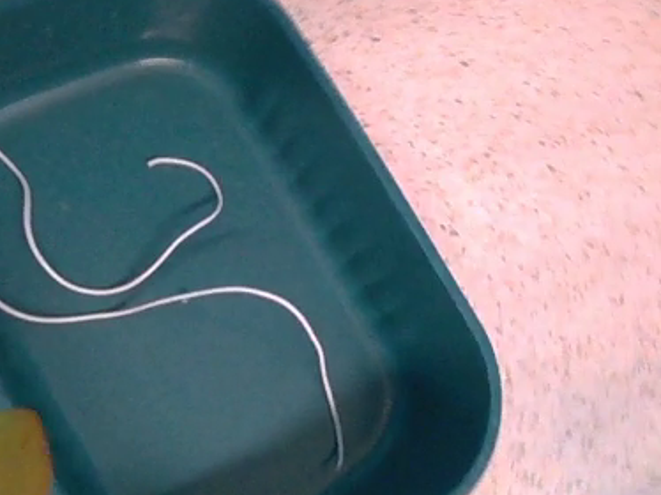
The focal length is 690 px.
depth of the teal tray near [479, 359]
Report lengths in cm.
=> 27.6 cm.
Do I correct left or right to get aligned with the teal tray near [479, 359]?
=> Right.
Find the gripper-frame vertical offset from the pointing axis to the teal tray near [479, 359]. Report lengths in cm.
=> Down: 11.0 cm.
